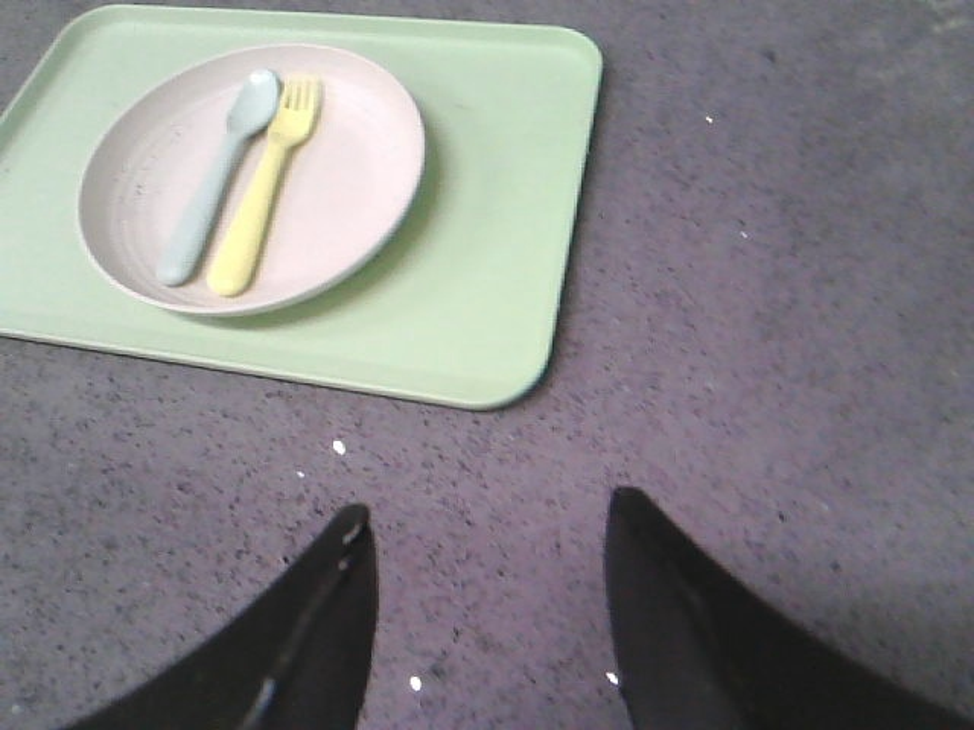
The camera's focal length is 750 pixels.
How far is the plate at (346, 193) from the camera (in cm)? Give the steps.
Real size ≈ 19.7 cm
Edges: (81, 229), (422, 132)
Size in pixels = √((422 − 81)² + (229 − 132)²) = 355 px
Distance from the camera = focal length × real size / size in pixels = 750 × 19.7 / 355 = 41.6 cm
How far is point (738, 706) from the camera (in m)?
0.063
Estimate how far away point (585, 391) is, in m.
0.359
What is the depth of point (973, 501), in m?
0.315
